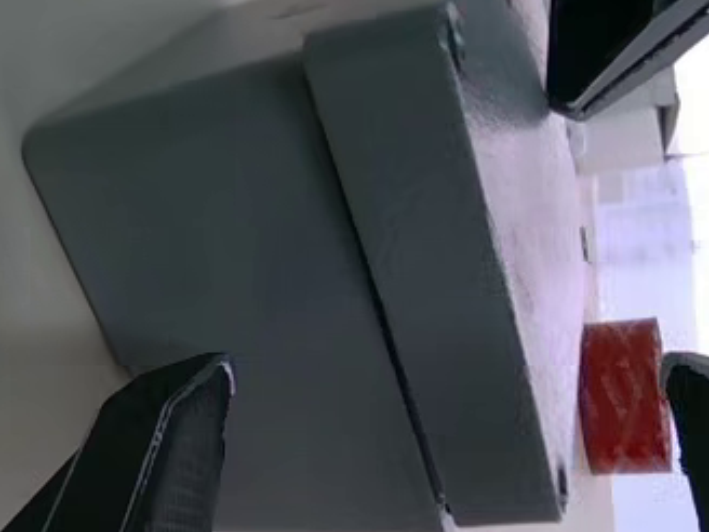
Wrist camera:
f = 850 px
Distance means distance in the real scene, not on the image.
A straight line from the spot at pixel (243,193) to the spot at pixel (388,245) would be two centimetres long.
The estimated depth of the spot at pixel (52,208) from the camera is twelve centimetres.
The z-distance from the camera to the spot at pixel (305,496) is thirteen centimetres.
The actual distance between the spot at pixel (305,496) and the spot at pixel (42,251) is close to five centimetres.
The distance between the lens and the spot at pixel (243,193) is eleven centimetres.
